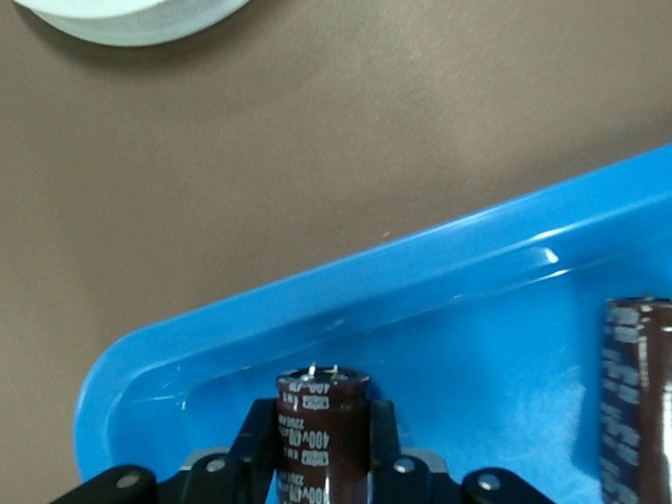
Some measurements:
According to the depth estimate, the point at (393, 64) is 172 mm from the camera.
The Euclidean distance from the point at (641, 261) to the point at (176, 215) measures 164 mm.
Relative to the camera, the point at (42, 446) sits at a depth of 202 mm.
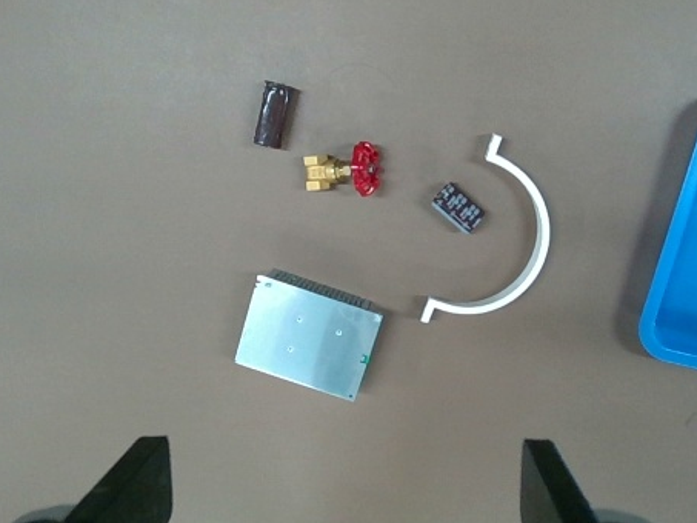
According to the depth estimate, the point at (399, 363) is 639 mm from the camera.
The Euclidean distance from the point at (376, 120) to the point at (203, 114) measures 175 mm.
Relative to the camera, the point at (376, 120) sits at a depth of 587 mm.
